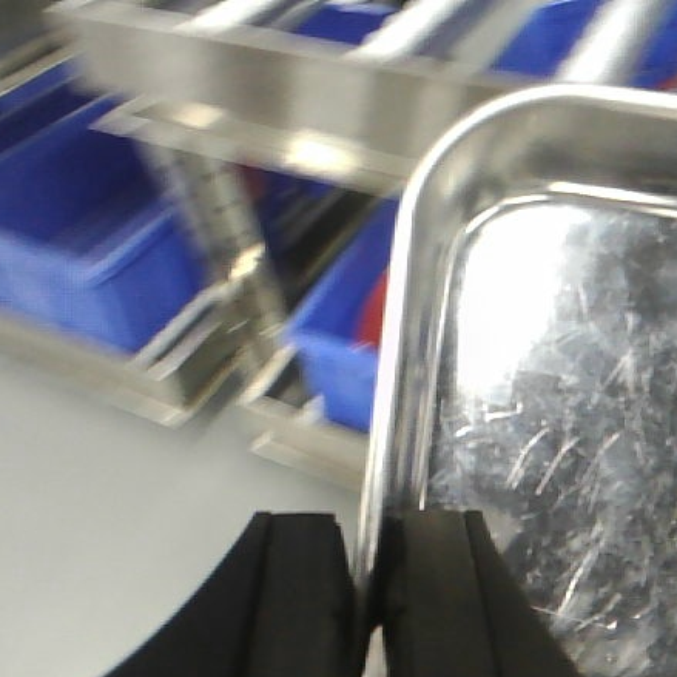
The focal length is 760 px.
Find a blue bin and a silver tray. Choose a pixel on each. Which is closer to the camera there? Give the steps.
Blue bin: at (59, 232), depth ≈ 144.3 cm
Silver tray: at (622, 353), depth ≈ 17.2 cm
Compare the depths: 17.2 < 144.3
Answer: silver tray
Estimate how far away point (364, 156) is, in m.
0.612
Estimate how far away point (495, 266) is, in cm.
17.9
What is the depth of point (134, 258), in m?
1.141
